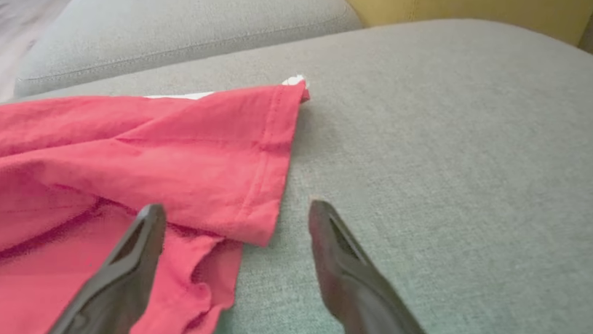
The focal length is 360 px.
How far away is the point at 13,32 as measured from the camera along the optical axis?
1.799m

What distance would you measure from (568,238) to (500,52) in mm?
206

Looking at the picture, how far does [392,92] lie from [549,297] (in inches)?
6.36

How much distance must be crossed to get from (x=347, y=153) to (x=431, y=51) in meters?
0.166

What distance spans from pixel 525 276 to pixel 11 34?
8.077ft

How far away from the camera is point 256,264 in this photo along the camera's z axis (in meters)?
0.162

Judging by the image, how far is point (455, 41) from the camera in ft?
1.164

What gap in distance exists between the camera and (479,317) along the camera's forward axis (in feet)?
0.489

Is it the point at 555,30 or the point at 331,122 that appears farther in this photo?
the point at 555,30

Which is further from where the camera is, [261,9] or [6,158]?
[261,9]

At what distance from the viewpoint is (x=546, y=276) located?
6.44 inches

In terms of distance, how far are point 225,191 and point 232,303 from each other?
5.3 cm

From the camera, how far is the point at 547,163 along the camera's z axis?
0.216m

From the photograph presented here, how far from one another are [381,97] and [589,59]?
204mm

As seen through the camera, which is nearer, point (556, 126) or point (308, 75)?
point (556, 126)

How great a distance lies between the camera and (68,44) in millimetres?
504

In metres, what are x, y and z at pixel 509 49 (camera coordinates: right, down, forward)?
(0.180, -0.100, 0.344)

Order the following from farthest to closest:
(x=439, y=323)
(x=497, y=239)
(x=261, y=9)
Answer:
(x=261, y=9) > (x=497, y=239) > (x=439, y=323)

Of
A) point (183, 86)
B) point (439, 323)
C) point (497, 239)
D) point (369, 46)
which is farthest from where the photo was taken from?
point (369, 46)

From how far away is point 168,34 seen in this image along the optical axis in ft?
1.664

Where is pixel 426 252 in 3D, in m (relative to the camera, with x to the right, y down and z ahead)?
(0.057, 0.039, 0.170)

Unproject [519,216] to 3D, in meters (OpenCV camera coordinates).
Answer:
(0.104, 0.024, 0.188)

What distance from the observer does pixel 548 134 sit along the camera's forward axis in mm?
236
